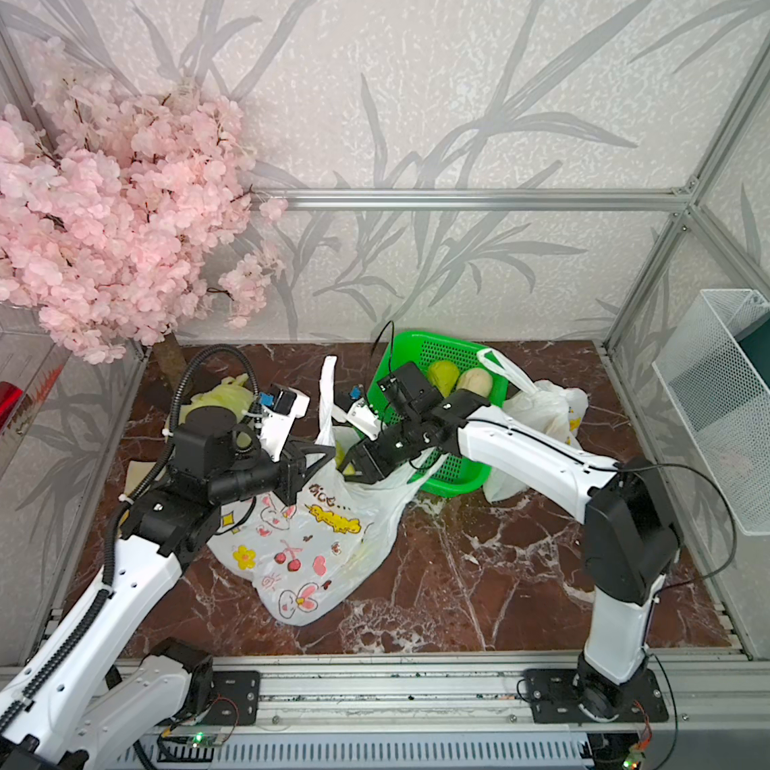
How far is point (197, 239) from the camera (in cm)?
78.6
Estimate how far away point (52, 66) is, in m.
0.69
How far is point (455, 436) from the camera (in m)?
0.62
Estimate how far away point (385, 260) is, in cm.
110.3
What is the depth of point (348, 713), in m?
0.74
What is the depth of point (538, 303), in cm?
119.7
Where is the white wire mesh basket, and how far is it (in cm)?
(741, 376), 70.3 cm
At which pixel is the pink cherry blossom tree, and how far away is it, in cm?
(108, 212), 64.6 cm
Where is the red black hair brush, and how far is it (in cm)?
(6, 407), 66.5 cm
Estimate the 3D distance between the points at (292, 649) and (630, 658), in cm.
48.6
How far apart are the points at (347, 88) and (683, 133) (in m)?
0.60
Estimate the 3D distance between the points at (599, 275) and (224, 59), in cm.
88.0
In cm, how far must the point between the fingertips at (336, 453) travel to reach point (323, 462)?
2.4
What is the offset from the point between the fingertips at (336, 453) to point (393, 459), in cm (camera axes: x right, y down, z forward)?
8.4, 1.6, 5.0
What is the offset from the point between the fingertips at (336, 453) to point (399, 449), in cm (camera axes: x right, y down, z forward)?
9.3, -0.1, 3.6
